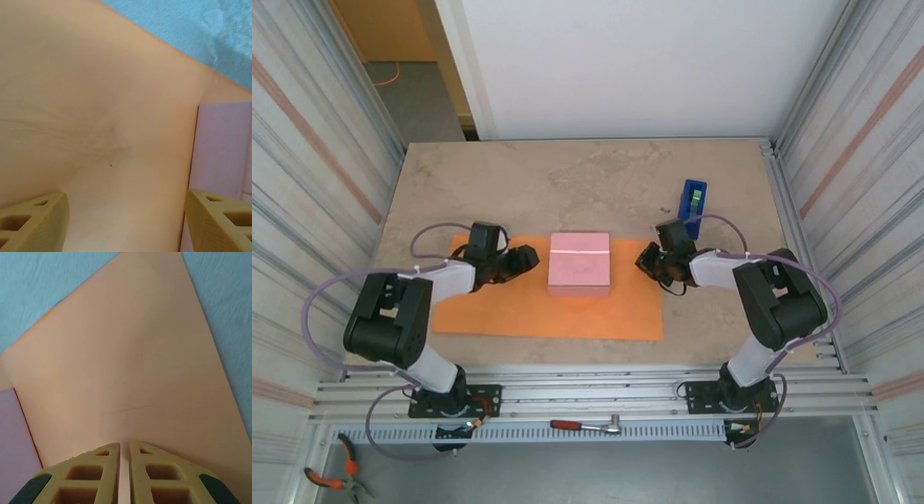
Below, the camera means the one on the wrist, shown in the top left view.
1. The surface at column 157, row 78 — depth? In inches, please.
Depth: 4.9 in.
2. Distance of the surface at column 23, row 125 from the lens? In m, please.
The camera is 0.084 m from the surface at column 23, row 125.
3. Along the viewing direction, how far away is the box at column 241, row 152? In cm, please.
I'd estimate 11.2 cm.
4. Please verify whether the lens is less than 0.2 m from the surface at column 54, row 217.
yep
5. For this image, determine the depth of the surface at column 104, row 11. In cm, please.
Depth: 10.2 cm.
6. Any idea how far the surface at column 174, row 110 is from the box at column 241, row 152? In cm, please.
Close to 4.5 cm.
